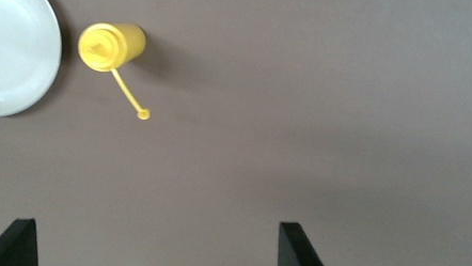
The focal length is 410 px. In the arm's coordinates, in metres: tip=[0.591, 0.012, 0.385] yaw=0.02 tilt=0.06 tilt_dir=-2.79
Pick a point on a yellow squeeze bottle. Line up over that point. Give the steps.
Yellow squeeze bottle: pixel (108, 46)
Spot straight below the gripper: (194, 85)
Error right in the picture ~ -0.078 m
Error up in the picture ~ 0.062 m
Picture right, in the arm's axes = (cos(yaw), sin(yaw)) = (cos(0.02), sin(0.02)) = (1.000, 0.020)
Picture up, in the arm's axes = (-sin(yaw), cos(yaw)) = (-0.020, 1.000)
Move = error right * picture right + error up * picture up = -0.078 * (1.000, 0.020) + 0.062 * (-0.020, 1.000) = (-0.079, 0.060) m
New position = tip + move = (0.591, 0.012) + (-0.079, 0.060) = (0.512, 0.072) m
Distance to move = sqrt((-0.079)**2 + 0.060**2) = 0.099 m
Lined up before moving (within 0.02 m)? 0.099 >= 0.02, so no
